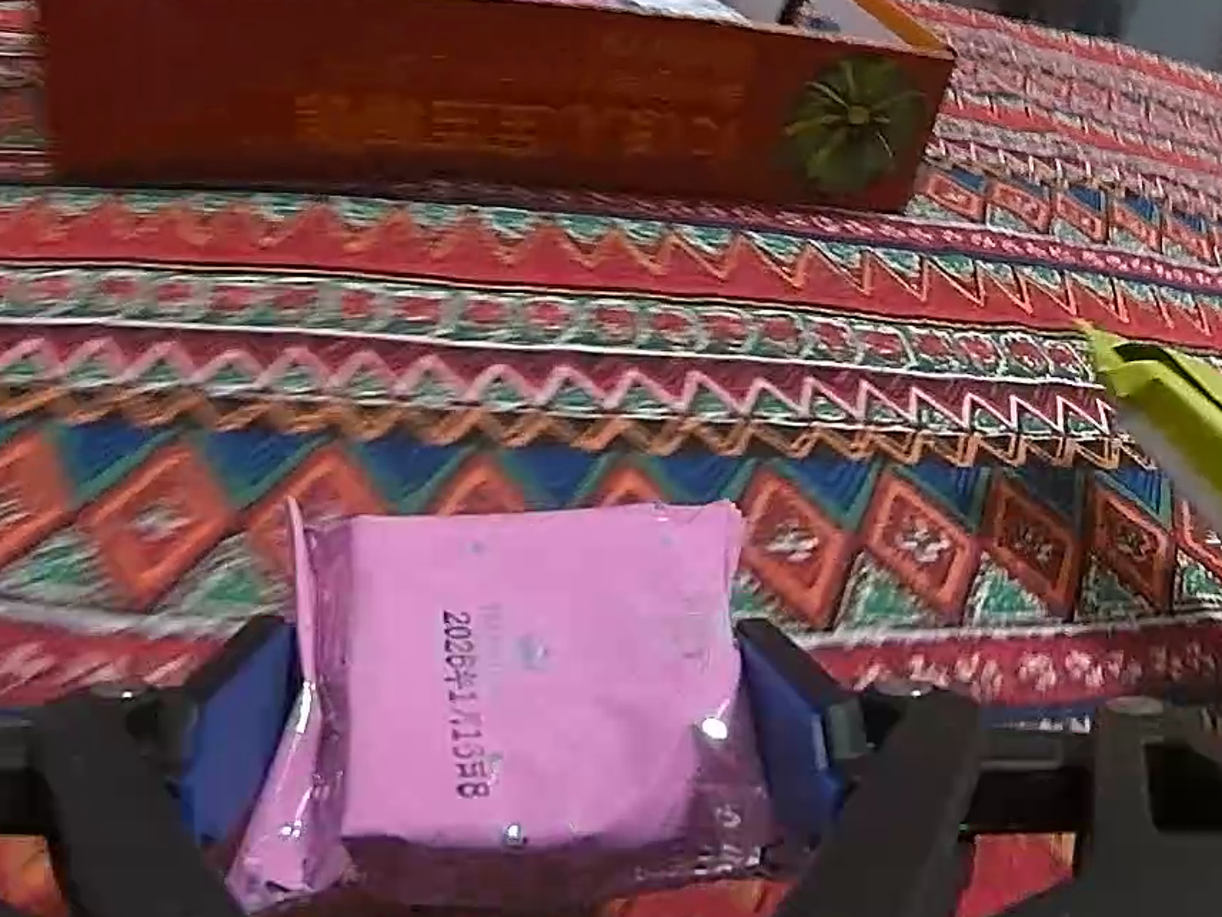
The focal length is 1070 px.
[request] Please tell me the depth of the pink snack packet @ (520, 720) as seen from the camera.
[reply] 12.5 cm.
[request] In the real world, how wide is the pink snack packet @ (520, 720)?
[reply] 5.6 cm.
